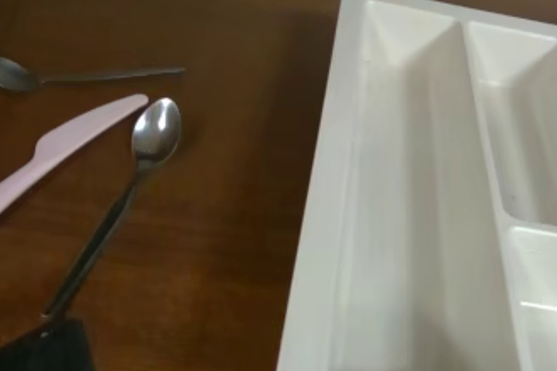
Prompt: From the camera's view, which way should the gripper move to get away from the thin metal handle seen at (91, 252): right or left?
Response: right

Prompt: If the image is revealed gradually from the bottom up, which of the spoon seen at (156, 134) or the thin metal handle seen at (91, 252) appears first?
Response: the thin metal handle

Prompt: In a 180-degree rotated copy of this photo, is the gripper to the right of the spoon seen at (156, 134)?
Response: no

